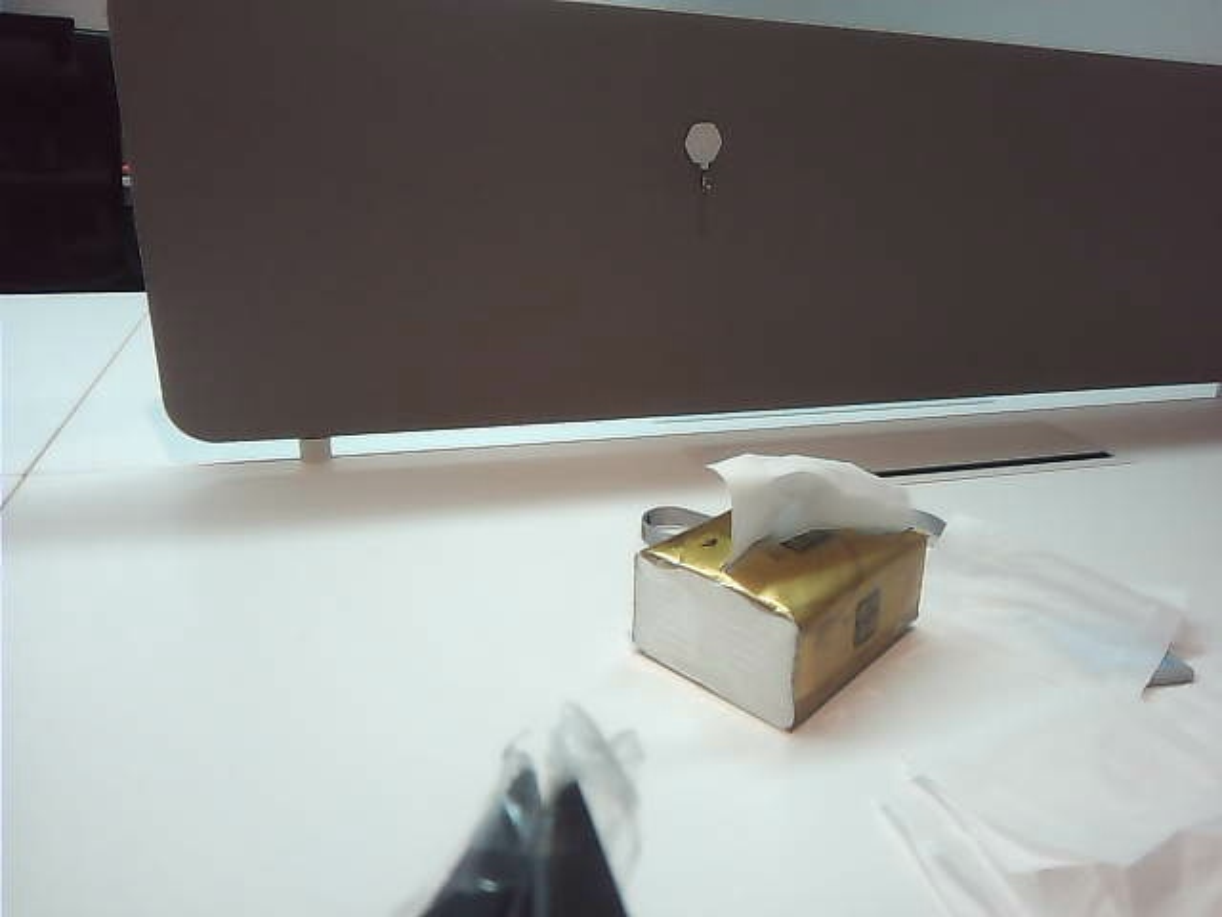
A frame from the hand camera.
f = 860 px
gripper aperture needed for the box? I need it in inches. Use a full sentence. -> Side to side, the width of the box is about 3.5 in.
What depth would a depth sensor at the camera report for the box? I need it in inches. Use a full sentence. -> Looking through the camera, the box is about 15.4 in away.
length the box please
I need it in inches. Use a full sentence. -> From one end to the other, the box is roughly 6.0 in.
